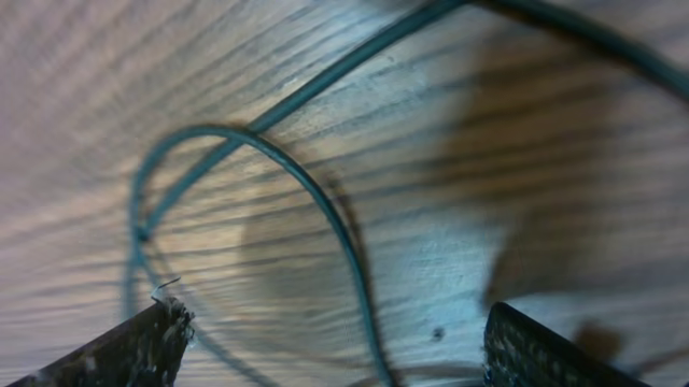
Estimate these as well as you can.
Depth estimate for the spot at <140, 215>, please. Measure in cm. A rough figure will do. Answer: Looks like 13 centimetres.
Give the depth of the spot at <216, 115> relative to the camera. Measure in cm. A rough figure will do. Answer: It's 11 centimetres away.
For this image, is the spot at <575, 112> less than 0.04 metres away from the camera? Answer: No.
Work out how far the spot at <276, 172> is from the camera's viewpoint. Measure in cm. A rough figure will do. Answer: I'd say 11 centimetres.
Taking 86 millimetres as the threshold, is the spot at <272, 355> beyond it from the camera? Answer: Yes.
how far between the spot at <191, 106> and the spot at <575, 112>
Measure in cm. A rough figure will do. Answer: Around 11 centimetres.
